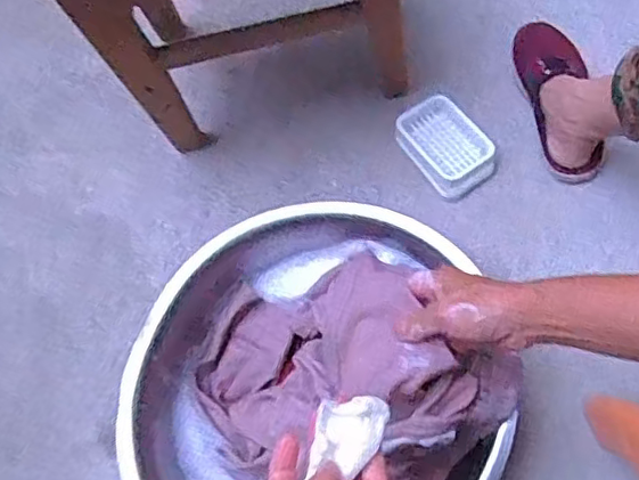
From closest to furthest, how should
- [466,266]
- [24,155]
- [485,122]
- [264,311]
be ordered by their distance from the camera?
[466,266] → [264,311] → [485,122] → [24,155]

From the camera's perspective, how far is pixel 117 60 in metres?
0.703

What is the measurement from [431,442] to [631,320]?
208 mm

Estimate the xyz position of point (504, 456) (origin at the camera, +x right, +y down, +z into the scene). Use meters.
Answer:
(0.168, 0.195, 0.589)

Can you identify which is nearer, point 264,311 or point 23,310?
point 264,311

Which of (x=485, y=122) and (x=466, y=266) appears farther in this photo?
(x=485, y=122)

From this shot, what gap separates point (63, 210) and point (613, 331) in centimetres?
68.3

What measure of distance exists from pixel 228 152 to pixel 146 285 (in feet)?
0.618

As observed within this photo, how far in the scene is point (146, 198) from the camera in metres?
0.866

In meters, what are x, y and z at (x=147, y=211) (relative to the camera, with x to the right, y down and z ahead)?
(-0.203, -0.038, 0.860)

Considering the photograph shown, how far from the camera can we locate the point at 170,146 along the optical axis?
0.879m

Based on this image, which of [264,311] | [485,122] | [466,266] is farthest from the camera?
[485,122]

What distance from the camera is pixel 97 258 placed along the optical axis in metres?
0.845

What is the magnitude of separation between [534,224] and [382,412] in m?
0.427

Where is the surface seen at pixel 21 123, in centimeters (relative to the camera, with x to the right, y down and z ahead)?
(-37.7, -15.5, 93.2)

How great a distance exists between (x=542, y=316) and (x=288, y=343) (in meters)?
0.328

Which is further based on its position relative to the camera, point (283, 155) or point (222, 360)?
point (283, 155)

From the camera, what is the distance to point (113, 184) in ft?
2.881

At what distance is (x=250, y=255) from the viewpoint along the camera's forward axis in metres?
0.740

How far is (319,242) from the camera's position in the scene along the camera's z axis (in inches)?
28.82

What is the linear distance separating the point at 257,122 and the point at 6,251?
0.327 metres

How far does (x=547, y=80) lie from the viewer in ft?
2.473

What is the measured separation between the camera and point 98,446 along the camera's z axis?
0.767m
